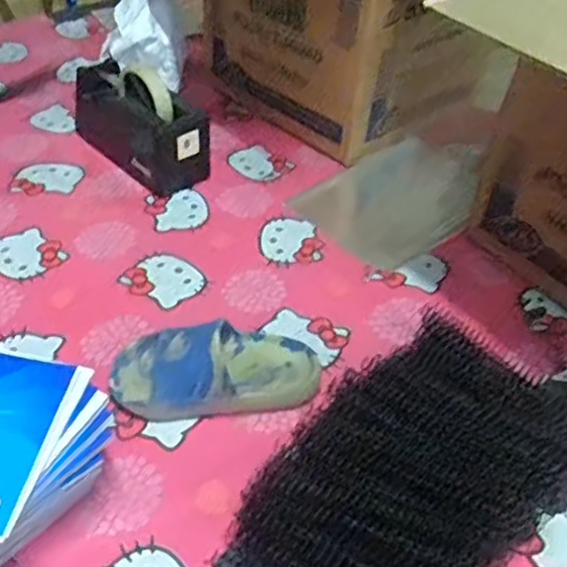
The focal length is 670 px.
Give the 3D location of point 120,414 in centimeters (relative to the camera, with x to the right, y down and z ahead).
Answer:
(-13.8, 11.1, 56.4)

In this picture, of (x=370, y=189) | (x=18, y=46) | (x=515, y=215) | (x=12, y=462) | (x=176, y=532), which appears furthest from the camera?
(x=18, y=46)

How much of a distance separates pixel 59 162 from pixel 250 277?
1.093 feet

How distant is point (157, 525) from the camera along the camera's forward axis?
49.4cm

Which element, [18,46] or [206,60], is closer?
[206,60]

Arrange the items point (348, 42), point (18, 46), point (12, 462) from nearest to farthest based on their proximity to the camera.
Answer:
point (12, 462), point (348, 42), point (18, 46)

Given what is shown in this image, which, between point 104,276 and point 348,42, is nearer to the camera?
point 104,276

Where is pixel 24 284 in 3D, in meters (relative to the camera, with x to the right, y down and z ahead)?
(-0.264, 0.001, 0.678)

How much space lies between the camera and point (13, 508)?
40.3 centimetres

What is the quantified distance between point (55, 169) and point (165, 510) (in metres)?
0.50

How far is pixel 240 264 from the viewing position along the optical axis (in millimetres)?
727

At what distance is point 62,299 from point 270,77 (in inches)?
17.04

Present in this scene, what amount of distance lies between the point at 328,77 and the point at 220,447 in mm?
487

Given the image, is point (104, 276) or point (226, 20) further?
point (226, 20)

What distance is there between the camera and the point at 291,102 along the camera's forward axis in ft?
2.96

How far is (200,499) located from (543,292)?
0.41 metres

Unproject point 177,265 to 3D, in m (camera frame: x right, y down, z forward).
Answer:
(-0.112, -0.020, 0.715)

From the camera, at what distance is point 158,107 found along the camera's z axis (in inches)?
30.87

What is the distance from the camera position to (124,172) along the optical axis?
83.5 cm

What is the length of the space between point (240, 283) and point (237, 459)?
21.1 cm

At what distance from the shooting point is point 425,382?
547 millimetres

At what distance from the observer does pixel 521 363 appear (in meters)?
0.63

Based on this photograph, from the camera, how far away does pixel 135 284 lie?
2.263 feet
